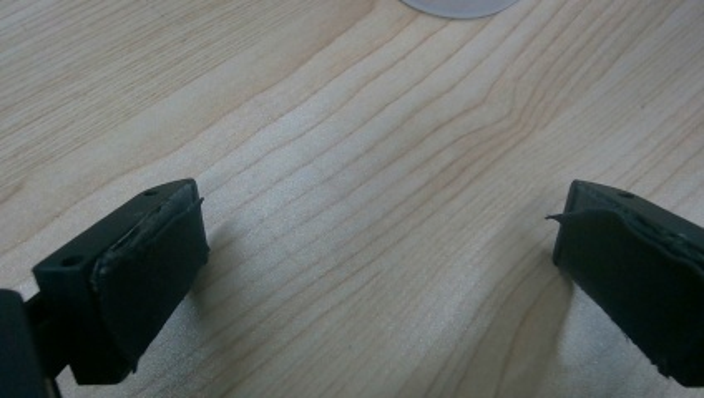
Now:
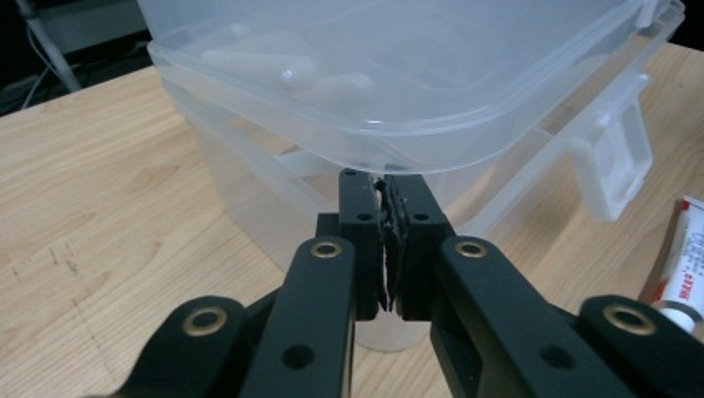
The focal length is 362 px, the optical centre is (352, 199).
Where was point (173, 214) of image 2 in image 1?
out of view
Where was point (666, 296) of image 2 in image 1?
out of view
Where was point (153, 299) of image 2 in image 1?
out of view
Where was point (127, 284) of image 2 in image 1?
out of view
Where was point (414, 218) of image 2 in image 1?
on the gripper
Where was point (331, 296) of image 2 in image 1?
on the gripper
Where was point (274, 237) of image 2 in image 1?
out of view
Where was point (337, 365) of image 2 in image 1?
on the gripper
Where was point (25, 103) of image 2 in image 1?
out of view
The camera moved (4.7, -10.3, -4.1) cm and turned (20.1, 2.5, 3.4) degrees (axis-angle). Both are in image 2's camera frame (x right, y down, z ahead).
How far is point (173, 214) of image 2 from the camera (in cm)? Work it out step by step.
In image 1: out of view, so can't triangulate
Depth ≈ 25.4 cm
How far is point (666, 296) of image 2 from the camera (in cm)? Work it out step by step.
In image 1: out of view, so can't triangulate
Depth ≈ 19.3 cm
